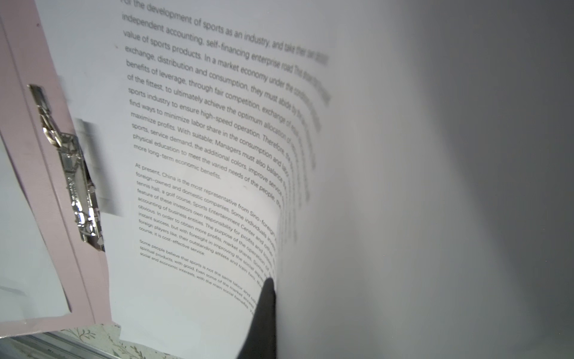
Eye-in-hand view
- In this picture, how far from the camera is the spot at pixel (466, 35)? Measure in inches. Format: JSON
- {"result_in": 3.2}
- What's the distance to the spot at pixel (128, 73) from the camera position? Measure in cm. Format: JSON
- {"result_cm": 11.0}
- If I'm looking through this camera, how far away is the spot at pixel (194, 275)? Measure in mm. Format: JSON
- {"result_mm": 163}
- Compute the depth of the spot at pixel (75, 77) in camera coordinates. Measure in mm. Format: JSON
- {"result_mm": 117}
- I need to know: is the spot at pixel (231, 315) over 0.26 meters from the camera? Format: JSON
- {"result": false}
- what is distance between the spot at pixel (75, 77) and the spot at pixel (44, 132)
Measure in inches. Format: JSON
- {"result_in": 2.1}
